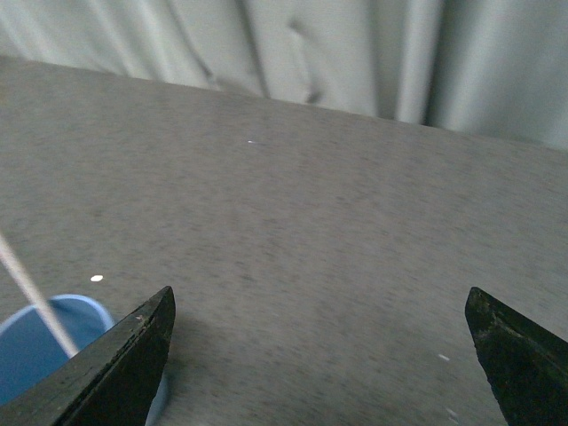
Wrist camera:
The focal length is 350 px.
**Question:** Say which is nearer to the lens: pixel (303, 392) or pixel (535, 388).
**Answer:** Pixel (535, 388), I think.

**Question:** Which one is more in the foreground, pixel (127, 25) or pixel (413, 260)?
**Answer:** It's pixel (413, 260).

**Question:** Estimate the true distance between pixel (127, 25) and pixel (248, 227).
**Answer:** The distance is about 35.9 cm.

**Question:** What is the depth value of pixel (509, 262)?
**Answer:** Roughly 29.8 cm.

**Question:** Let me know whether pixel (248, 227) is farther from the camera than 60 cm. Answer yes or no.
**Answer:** no

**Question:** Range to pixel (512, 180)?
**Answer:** It's 35.0 cm away.

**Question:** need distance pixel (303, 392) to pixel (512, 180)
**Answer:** 28.6 cm

